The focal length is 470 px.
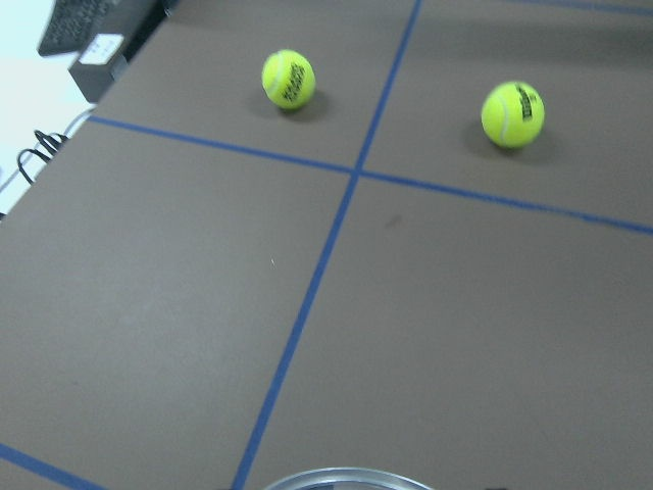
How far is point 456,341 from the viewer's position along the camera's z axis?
0.43 meters

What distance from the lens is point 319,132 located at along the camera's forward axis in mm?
591

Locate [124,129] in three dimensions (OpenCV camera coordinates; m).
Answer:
(-0.270, -0.158, 0.634)

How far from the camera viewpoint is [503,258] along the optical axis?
1.531 ft

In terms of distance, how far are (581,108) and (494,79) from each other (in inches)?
4.40

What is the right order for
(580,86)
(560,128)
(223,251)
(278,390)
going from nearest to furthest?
(278,390) → (223,251) → (560,128) → (580,86)

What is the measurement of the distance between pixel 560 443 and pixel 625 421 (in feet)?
0.19

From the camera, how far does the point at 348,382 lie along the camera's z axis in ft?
1.37

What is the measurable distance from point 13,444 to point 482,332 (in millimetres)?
430

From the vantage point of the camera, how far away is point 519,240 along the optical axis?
476 mm

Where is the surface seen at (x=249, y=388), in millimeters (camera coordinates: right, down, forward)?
(-69, 126, 423)

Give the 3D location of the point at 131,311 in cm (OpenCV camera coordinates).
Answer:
(-19.8, 6.6, 48.0)

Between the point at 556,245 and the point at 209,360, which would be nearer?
the point at 209,360

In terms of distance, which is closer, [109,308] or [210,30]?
[109,308]

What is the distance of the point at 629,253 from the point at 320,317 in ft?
1.00

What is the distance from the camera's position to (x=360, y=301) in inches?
18.01

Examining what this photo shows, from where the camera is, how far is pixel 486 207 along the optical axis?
19.71 inches

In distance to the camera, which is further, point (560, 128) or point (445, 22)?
point (445, 22)

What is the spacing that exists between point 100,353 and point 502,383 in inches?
14.70

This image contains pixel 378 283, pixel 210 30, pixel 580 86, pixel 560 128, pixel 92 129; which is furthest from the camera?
pixel 210 30

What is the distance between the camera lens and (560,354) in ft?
1.35

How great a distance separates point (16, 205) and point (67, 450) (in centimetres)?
32.4

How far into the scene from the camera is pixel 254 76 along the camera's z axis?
26.22 inches
